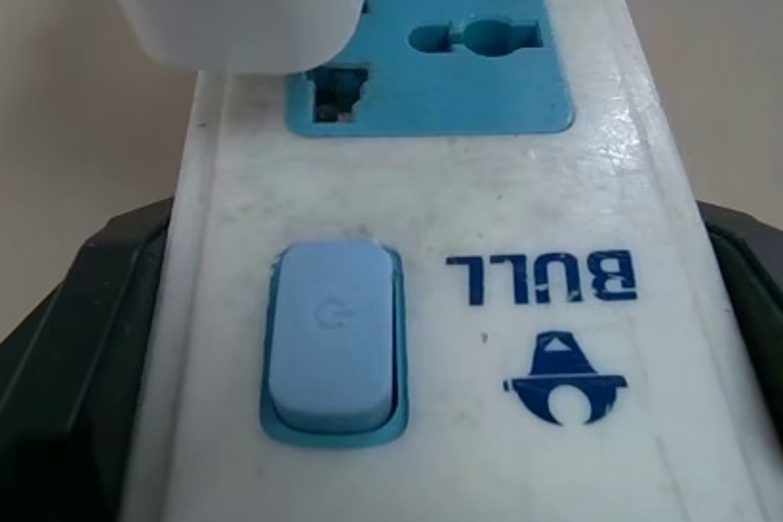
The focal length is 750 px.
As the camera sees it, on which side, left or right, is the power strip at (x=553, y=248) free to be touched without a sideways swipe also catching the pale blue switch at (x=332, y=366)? right
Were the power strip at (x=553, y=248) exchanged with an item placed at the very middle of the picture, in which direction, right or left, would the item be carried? right
